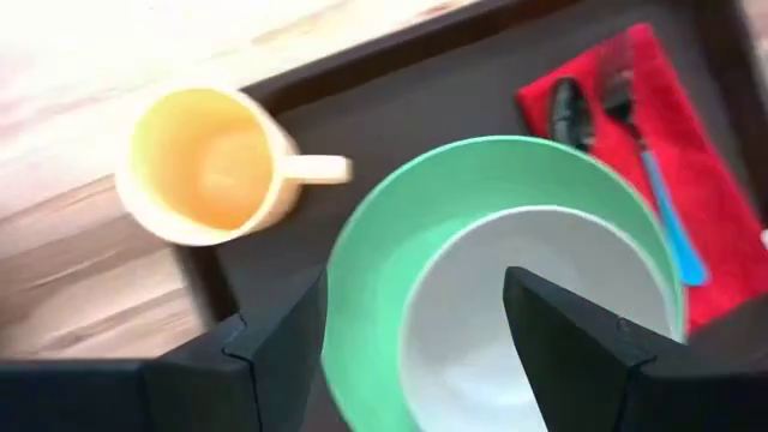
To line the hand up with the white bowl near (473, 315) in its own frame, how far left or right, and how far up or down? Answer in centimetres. right by 5.4, then down by 11.0
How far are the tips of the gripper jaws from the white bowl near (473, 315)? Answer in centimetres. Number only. 19.5
